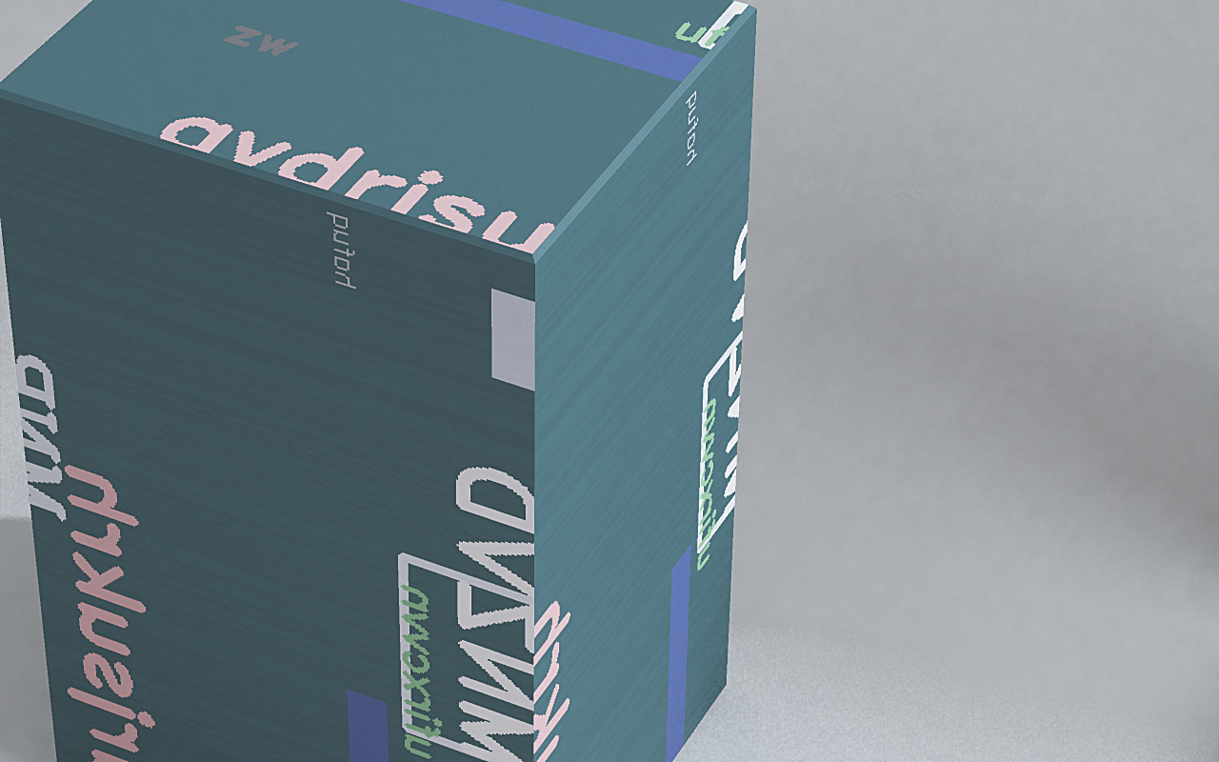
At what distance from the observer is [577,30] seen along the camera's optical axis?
506mm

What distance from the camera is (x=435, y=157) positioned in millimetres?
483

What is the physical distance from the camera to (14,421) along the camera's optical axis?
0.638 metres

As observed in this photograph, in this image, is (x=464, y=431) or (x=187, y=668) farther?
(x=187, y=668)

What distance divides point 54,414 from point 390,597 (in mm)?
54

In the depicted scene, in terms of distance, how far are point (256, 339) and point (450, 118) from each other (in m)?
0.039

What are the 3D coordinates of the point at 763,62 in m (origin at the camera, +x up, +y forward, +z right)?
(0.060, 0.726, 0.029)

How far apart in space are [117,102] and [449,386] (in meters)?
0.057

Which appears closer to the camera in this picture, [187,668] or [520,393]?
[520,393]

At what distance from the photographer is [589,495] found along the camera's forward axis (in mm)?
508

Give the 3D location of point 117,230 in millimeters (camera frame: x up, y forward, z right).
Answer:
(19, 497, -64)

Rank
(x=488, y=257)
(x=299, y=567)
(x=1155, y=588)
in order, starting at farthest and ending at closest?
(x=1155, y=588) > (x=299, y=567) > (x=488, y=257)

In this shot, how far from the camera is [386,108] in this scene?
491 millimetres

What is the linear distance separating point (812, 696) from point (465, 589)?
9.9 cm

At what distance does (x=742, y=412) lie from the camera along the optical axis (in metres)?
0.642

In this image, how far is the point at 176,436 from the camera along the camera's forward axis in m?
0.515

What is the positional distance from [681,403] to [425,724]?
0.057 meters

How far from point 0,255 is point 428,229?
0.720ft

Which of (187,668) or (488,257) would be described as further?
(187,668)

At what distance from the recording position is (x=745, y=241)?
0.536 meters

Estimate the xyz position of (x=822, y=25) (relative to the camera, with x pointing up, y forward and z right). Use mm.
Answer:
(68, 736, 41)

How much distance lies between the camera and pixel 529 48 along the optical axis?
50.3cm

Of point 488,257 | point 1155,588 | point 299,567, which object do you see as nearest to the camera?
point 488,257
